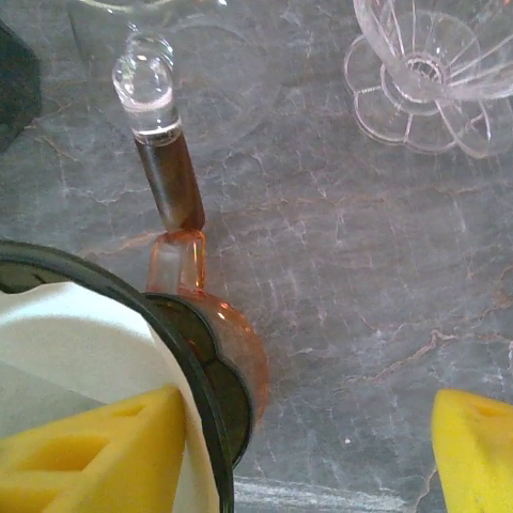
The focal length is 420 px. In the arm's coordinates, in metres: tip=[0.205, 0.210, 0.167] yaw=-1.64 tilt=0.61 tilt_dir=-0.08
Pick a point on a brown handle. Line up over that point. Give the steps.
Brown handle: pixel (171, 182)
Going straight down, the gripper lands at: (309, 353)
Error right in the picture ≈ -0.062 m
Error up in the picture ≈ 0.082 m
Picture right, in the arm's axes = (cos(yaw), sin(yaw)) = (cos(-1.64), sin(-1.64)) = (-0.069, -0.998)
Picture up, in the arm's axes = (-sin(yaw), cos(yaw)) = (0.998, -0.069)
Move = error right * picture right + error up * picture up = -0.062 * (-0.069, -0.998) + 0.082 * (0.998, -0.069) = (0.086, 0.056) m
Goal = tip + move = (0.205, 0.210) + (0.086, 0.056) = (0.291, 0.266) m
Distance to move = sqrt(0.086^2 + 0.056^2) = 0.103 m
Lined up before the move (within 0.02 m)? 0.103 >= 0.02, so no
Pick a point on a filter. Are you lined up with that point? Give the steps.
Filter: pixel (59, 342)
Going straight down, the gripper lands at: (309, 353)
Error right in the picture ≈ -0.059 m
Error up in the picture ≈ 0.015 m
Picture right, in the arm's axes = (cos(yaw), sin(yaw)) = (cos(-1.64), sin(-1.64)) = (-0.069, -0.998)
Picture up, in the arm's axes = (-sin(yaw), cos(yaw)) = (0.998, -0.069)
Move = error right * picture right + error up * picture up = -0.059 * (-0.069, -0.998) + 0.015 * (0.998, -0.069) = (0.019, 0.058) m
Goal = tip + move = (0.205, 0.210) + (0.019, 0.058) = (0.224, 0.268) m
Distance to move = sqrt(0.019^2 + 0.058^2) = 0.061 m
Lined up (within 0.02 m)? 0.061 >= 0.02, so no
